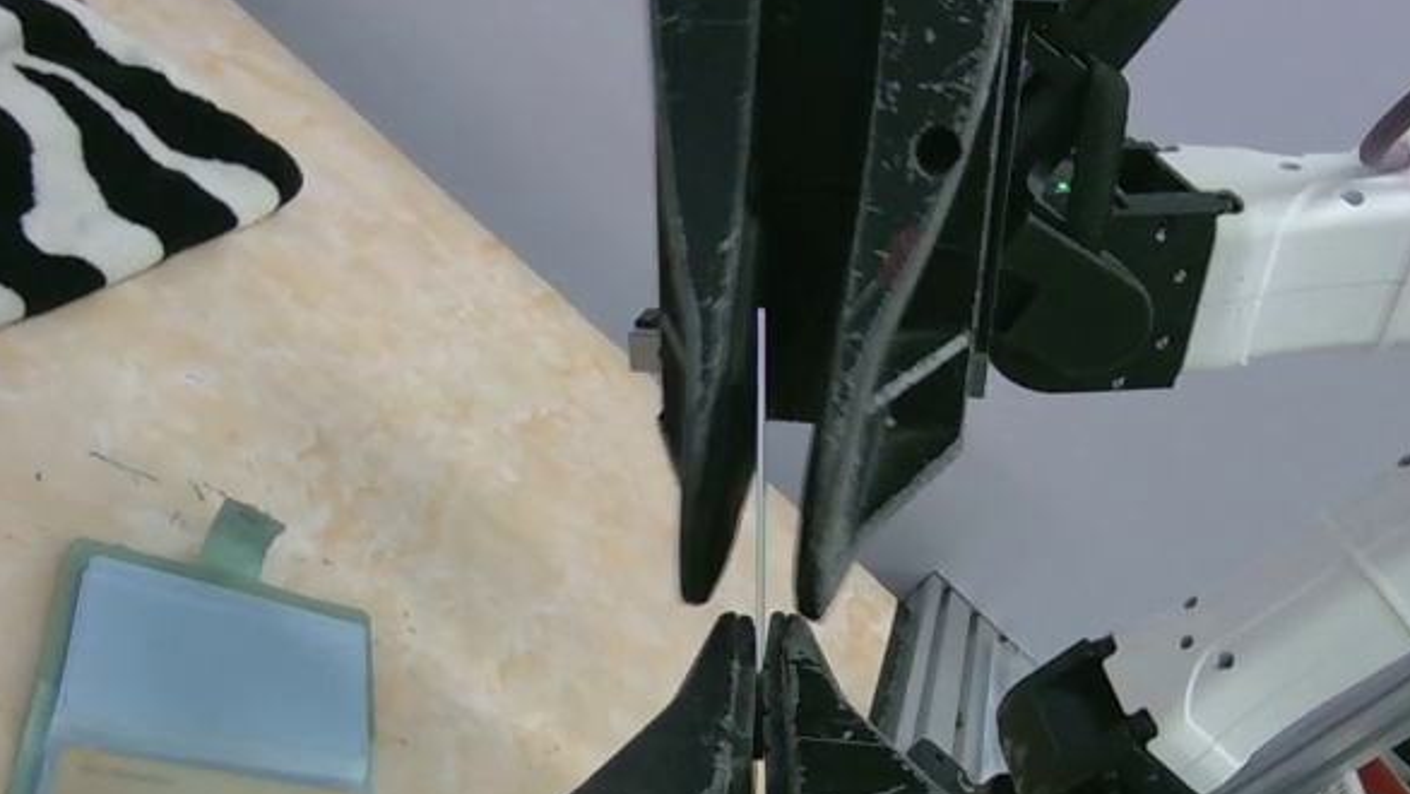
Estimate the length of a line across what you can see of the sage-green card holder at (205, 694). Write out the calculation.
Real size ≈ 11.3 cm
Edge pixels: (25, 729), (371, 637)
Size in the image = √((371 - 25)² + (729 - 637)²) = 358 px
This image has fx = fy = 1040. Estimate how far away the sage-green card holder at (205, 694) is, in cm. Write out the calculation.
Distance = focal length · real size / size in the image = 1040 · 11.3 / 358 = 32.8 cm
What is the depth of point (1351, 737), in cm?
75.2
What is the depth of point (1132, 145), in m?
0.318
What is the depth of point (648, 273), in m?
0.771
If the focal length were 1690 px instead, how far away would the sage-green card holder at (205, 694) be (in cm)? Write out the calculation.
Distance = focal length · real size / size in the image = 1690 · 11.3 / 358 = 53.3 cm
